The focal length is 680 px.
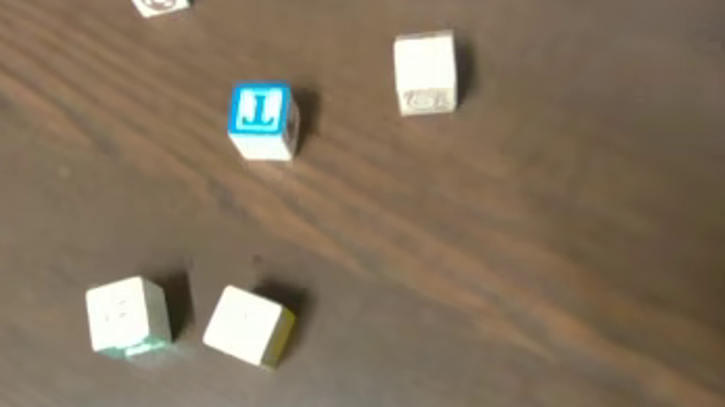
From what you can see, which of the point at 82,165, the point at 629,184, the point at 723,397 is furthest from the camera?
the point at 82,165

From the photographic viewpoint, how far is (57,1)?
44.1cm

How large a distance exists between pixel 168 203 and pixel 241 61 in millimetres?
95

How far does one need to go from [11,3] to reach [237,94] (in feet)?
0.64

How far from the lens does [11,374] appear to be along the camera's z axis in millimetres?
357

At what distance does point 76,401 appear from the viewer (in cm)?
34.7

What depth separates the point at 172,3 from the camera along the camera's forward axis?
41.6cm

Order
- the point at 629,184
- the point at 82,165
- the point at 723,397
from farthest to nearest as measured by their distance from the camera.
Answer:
the point at 82,165 > the point at 629,184 > the point at 723,397

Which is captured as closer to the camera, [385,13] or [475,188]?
[475,188]

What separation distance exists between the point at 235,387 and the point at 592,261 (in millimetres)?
192

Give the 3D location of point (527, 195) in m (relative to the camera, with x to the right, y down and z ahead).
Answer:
(0.086, -0.004, 0.357)

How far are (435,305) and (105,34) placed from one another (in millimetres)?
265

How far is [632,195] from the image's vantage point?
350 mm

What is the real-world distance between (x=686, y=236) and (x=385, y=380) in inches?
6.57

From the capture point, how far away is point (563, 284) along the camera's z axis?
33.8cm

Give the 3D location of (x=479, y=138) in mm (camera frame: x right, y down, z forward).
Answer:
(63, -34, 371)

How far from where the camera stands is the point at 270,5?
0.42 meters

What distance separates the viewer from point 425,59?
0.35 m

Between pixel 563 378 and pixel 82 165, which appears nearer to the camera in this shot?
pixel 563 378

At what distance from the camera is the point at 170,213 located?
37.9 cm

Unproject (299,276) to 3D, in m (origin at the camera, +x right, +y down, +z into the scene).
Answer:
(-0.033, 0.039, 0.357)

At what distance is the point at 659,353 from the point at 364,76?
0.21 meters
